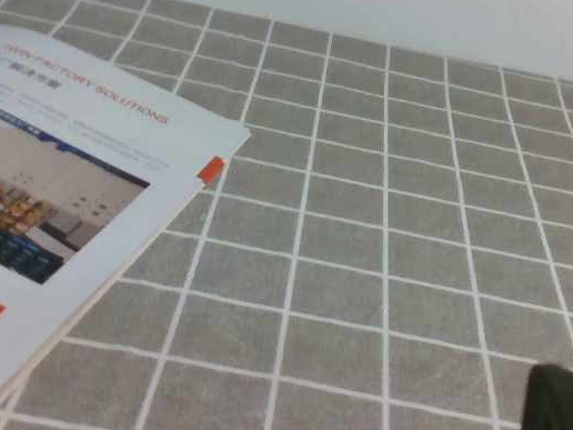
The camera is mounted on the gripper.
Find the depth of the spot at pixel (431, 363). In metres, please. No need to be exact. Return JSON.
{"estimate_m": 0.32}

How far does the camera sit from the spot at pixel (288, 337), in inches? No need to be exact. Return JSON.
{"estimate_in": 12}

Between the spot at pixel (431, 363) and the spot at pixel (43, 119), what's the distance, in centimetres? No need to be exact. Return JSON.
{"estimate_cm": 26}

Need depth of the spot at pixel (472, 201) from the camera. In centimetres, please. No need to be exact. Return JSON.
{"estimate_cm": 43}

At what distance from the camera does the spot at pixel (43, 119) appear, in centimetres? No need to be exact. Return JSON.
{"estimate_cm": 40}

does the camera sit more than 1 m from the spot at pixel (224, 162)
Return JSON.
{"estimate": false}

